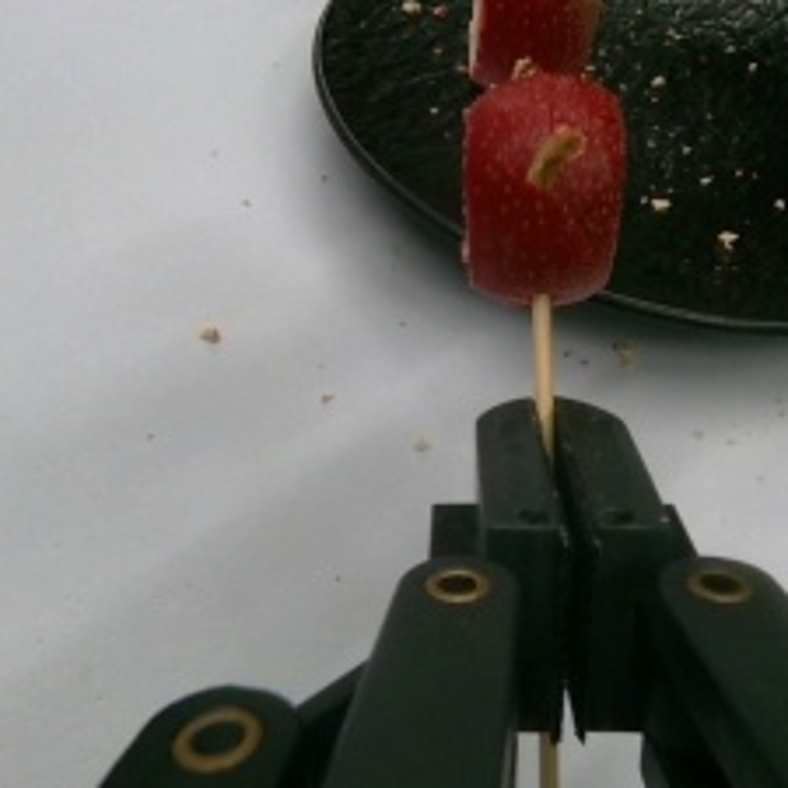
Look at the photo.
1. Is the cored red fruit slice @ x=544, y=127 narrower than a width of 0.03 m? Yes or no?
yes
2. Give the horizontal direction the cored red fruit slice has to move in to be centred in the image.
left
